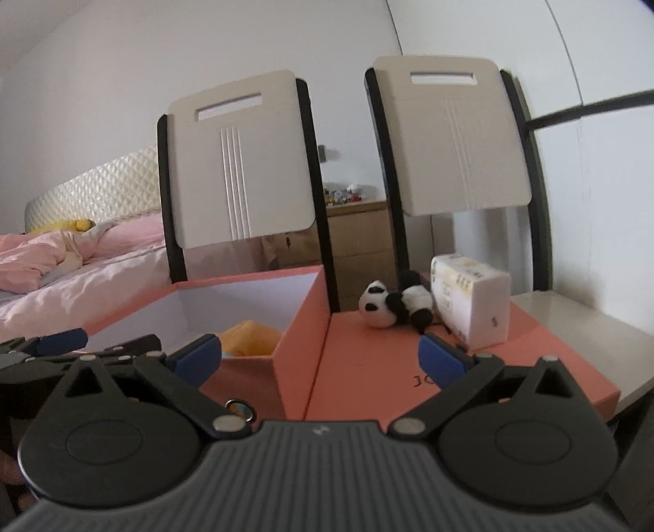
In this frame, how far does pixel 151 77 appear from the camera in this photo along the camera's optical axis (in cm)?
131.5

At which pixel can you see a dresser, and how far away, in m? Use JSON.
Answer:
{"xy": [355, 242], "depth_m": 1.030}

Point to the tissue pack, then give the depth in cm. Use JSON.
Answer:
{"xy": [469, 298], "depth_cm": 30.4}

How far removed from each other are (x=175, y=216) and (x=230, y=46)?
127.6cm

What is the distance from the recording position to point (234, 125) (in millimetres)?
552

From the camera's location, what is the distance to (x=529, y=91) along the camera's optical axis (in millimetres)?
457

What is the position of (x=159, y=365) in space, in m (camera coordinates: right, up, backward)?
(-0.047, -0.030, -0.080)

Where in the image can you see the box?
[302, 327]

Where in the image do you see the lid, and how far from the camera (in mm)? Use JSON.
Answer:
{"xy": [545, 346], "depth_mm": 276}

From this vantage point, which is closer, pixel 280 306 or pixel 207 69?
pixel 280 306

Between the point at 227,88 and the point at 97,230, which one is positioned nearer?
the point at 227,88

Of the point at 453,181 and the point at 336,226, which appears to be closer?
the point at 453,181

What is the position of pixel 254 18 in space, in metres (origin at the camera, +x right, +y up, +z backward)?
(-0.345, 1.338, -1.233)

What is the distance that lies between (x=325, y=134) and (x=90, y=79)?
1.66 metres

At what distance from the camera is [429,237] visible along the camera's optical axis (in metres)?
1.44

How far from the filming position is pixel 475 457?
0.140 feet

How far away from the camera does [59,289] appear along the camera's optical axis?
0.37m

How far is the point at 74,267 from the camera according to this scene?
0.80m

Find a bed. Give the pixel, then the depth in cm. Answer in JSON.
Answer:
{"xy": [82, 262], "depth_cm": 89.3}

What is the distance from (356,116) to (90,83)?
1.76 metres

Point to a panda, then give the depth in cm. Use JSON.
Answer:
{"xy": [392, 307], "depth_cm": 40.0}

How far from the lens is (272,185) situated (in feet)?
1.84

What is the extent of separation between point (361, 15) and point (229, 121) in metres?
1.28
